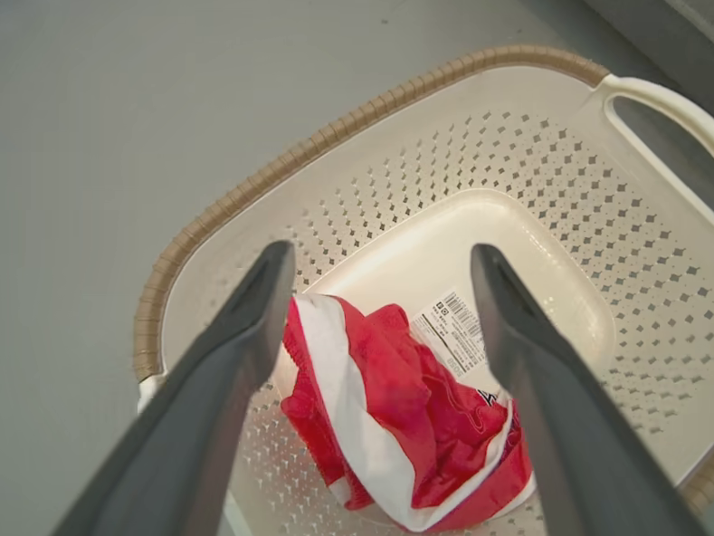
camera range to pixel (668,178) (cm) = 24.6
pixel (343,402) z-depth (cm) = 24.9
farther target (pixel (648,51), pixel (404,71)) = pixel (404,71)
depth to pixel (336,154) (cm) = 27.0
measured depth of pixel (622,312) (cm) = 31.7
